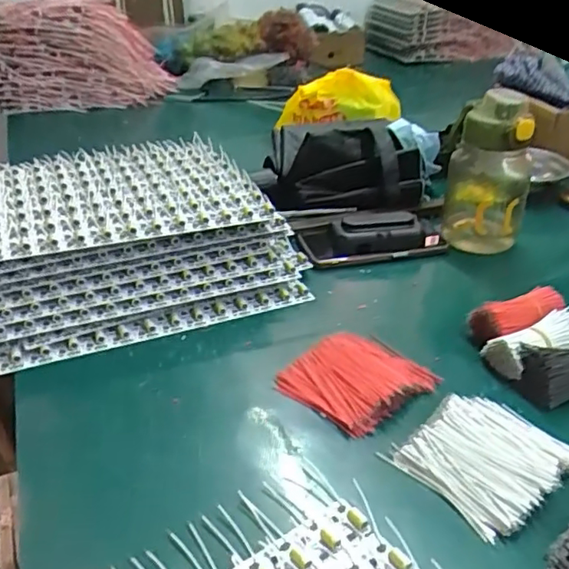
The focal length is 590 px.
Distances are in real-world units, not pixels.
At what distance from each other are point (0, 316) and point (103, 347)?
87 millimetres

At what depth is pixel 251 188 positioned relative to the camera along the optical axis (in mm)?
617

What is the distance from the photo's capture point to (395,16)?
1.164 m

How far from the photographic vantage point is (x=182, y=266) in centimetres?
56.2

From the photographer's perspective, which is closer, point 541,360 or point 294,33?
point 541,360

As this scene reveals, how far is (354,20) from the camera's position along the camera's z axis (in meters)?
1.337

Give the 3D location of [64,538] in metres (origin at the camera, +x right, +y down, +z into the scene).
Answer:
(-0.153, 0.177, 0.413)

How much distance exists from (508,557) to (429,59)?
3.769ft

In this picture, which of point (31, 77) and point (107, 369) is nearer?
point (107, 369)

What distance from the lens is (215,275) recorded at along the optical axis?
22.19 inches

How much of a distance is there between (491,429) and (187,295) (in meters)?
0.288

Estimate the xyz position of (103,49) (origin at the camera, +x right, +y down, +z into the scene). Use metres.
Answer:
(-0.340, -0.442, 1.114)

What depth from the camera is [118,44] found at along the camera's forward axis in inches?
44.81

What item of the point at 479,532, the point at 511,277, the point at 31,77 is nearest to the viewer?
the point at 479,532

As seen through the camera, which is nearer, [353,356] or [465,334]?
[353,356]

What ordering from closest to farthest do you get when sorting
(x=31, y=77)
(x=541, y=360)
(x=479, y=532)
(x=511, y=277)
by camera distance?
(x=479, y=532) → (x=541, y=360) → (x=511, y=277) → (x=31, y=77)

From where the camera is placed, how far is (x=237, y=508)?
14.88 inches

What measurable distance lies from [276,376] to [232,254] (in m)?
0.154

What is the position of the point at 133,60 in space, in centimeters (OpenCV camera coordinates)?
(-29.2, -43.4, 115.0)

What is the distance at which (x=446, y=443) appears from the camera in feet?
1.318

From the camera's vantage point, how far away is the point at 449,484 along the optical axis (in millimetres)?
385

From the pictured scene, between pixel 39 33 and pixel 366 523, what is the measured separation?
1.060 m

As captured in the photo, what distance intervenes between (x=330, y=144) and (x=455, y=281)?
22.5 cm
